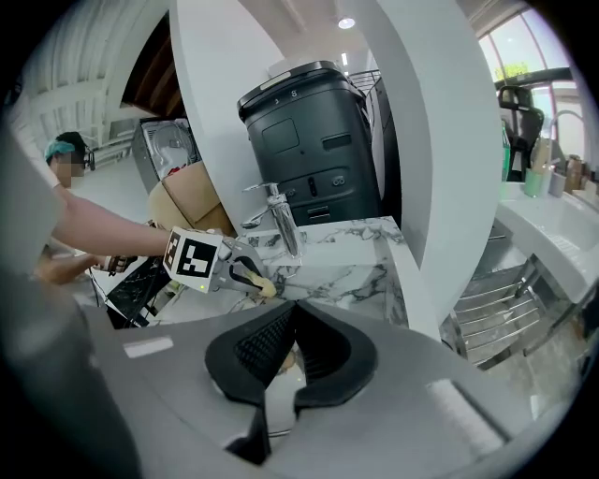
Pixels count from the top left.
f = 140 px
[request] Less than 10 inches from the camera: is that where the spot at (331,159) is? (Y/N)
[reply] N.
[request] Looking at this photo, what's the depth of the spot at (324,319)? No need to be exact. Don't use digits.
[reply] Three inches.
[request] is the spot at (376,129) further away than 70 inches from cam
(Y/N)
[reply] N.
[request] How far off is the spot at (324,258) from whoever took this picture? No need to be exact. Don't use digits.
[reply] Twelve inches.
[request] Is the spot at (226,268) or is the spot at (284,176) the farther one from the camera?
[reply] The spot at (284,176).
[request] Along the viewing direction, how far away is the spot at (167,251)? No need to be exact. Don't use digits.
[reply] Seven inches.
